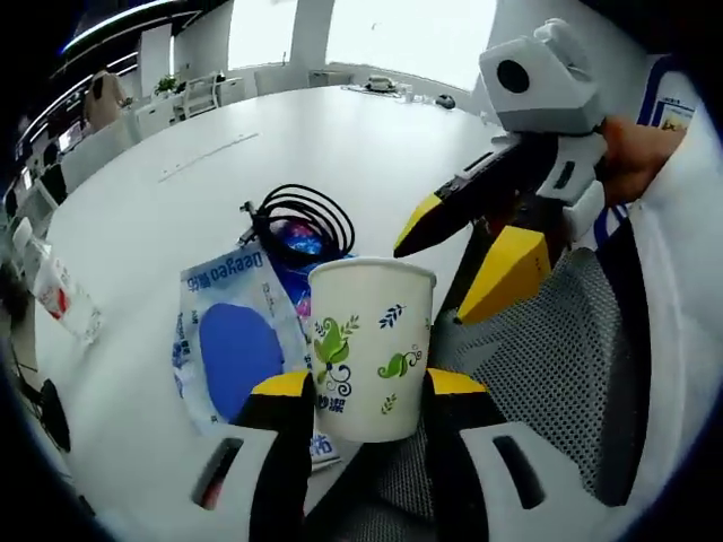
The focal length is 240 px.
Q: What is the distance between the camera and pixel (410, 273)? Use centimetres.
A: It's roughly 10.4 centimetres from the lens.
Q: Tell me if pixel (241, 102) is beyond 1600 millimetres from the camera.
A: No.
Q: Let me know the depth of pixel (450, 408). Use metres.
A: Approximately 0.074 metres.
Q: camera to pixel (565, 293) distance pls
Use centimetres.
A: I'd say 12.8 centimetres.
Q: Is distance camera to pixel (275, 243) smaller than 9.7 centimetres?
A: No.
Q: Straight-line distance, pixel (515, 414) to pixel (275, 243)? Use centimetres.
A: Straight line: 24.6 centimetres.
